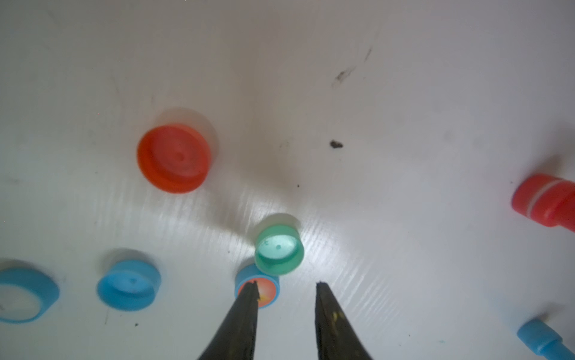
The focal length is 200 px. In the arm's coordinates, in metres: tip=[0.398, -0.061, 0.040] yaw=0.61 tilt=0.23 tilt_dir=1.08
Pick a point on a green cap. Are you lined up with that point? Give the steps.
Green cap: pixel (278, 244)
Spot straight below the gripper: (281, 267)
Error right in the image ≈ -0.001 m
Error up in the image ≈ 0.011 m
Image right, in the arm's axes = (cos(yaw), sin(yaw)) = (cos(0.61), sin(0.61)) = (0.820, 0.573)
Image up, in the arm's axes = (-sin(yaw), cos(yaw)) = (-0.573, 0.820)
Move = error right * image right + error up * image up = -0.001 * (0.820, 0.573) + 0.011 * (-0.573, 0.820) = (-0.007, 0.008) m
Target = tip + move = (0.398, -0.061) + (-0.007, 0.008) = (0.391, -0.053) m
Distance to move = sqrt((-0.007)^2 + 0.008^2) = 0.011 m
Lined up (within 0.02 m)? 0.011 < 0.02, so yes
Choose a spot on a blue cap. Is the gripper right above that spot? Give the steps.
Blue cap: pixel (128, 286)
Spot straight below the gripper: (281, 267)
Error right in the image ≈ -0.080 m
Error up in the image ≈ -0.006 m
Image right, in the arm's axes = (cos(yaw), sin(yaw)) = (cos(0.61), sin(0.61)) = (0.820, 0.573)
Image up, in the arm's axes = (-sin(yaw), cos(yaw)) = (-0.573, 0.820)
Move = error right * image right + error up * image up = -0.080 * (0.820, 0.573) + (-0.006) * (-0.573, 0.820) = (-0.062, -0.051) m
Target = tip + move = (0.398, -0.061) + (-0.062, -0.051) = (0.336, -0.112) m
Distance to move = sqrt((-0.062)^2 + (-0.051)^2) = 0.080 m
Lined up (within 0.02 m)? 0.080 >= 0.02, so no
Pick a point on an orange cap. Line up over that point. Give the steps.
Orange cap: pixel (174, 156)
Spot straight below the gripper: (281, 267)
Error right in the image ≈ -0.044 m
Error up in the image ≈ 0.059 m
Image right, in the arm's axes = (cos(yaw), sin(yaw)) = (cos(0.61), sin(0.61)) = (0.820, 0.573)
Image up, in the arm's axes = (-sin(yaw), cos(yaw)) = (-0.573, 0.820)
Move = error right * image right + error up * image up = -0.044 * (0.820, 0.573) + 0.059 * (-0.573, 0.820) = (-0.070, 0.023) m
Target = tip + move = (0.398, -0.061) + (-0.070, 0.023) = (0.328, -0.038) m
Distance to move = sqrt((-0.070)^2 + 0.023^2) = 0.074 m
Lined up before moving (within 0.02 m)? 0.074 >= 0.02, so no
